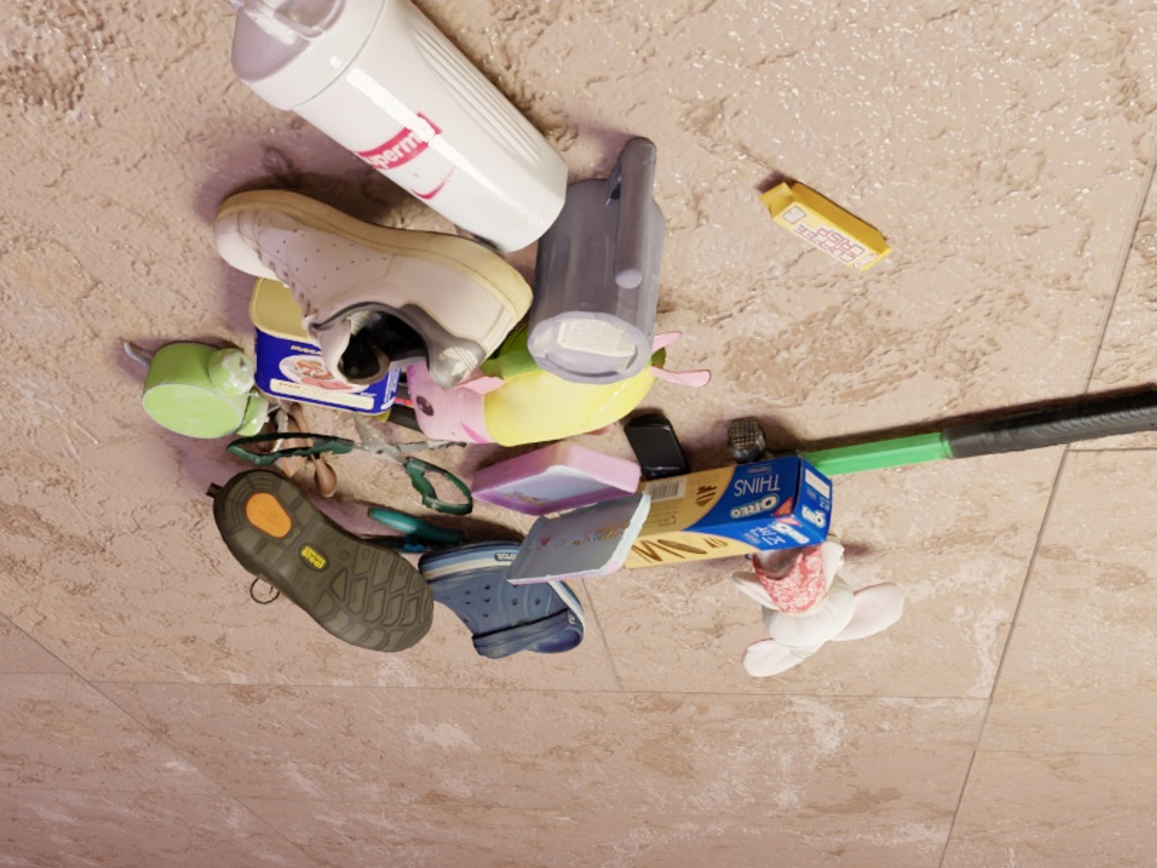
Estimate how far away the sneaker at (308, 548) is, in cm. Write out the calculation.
Edges: (209, 489), (426, 634)
True span across the view ≈ 23.9 cm
Span in the image = sqrt((426 - 209)^2 + (634 - 489)^2) = 261 px
Focal length ≈ 1310 px
Distance from the camera = focal length * true span / span in the image = 1310 * 23.9 / 261 = 120.0 cm
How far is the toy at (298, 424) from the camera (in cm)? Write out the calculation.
Edges: (271, 399), (323, 497)
True span across the view ≈ 9.6 cm
Span in the image = sqrt((323 - 271)^2 + (497 - 399)^2) = 111 px
Distance from the camera = focal length * true span / span in the image = 1310 * 9.6 / 111 = 113.3 cm
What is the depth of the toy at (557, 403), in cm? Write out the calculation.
Edges: (413, 414), (710, 372)
True span across the view ≈ 21.8 cm
Span in the image = sqrt((710 - 413)^2 + (414 - 372)^2) = 300 px
Distance from the camera = focal length * true span / span in the image = 1310 * 21.8 / 300 = 95.2 cm
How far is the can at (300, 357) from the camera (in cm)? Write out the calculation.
Edges: (249, 305), (391, 407)
True span across the view ≈ 13.0 cm
Span in the image = sqrt((391 - 249)^2 + (407 - 305)^2) = 175 px
Distance from the camera = focal length * true span / span in the image = 1310 * 13.0 / 175 = 97.3 cm
